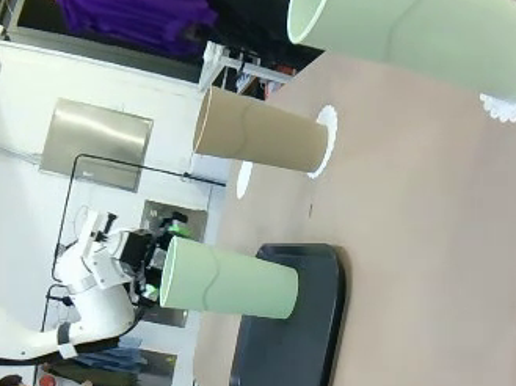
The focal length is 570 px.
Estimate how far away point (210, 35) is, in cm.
243.8
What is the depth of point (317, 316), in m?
0.608
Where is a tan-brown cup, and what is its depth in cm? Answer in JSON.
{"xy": [237, 127], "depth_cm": 65.0}
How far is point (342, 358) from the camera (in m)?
0.543
